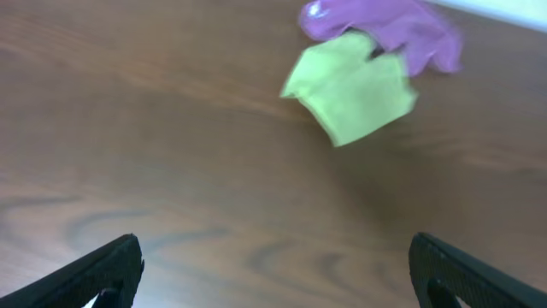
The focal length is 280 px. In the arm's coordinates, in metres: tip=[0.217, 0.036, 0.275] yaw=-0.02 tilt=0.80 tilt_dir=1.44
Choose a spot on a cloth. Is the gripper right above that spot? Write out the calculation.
Cloth: at (355, 93)
Going straight down, the gripper lands at: (246, 258)
Gap right in the image: about 0.152 m
Gap up in the image: about 0.233 m
Image right, in the arm's axes = (cos(yaw), sin(yaw)) = (cos(-0.02), sin(-0.02)) = (1.000, -0.020)
Image up, in the arm's axes = (-sin(yaw), cos(yaw)) = (0.020, 1.000)
Move = gap right * image right + gap up * image up = 0.152 * (1.000, -0.020) + 0.233 * (0.020, 1.000) = (0.157, 0.230) m
Goal = tip + move = (0.217, 0.036) + (0.157, 0.230) = (0.374, 0.266) m
Length of the move = sqrt(0.157^2 + 0.230^2) = 0.278 m
Lined up (within 0.02 m)? 0.278 >= 0.02, so no
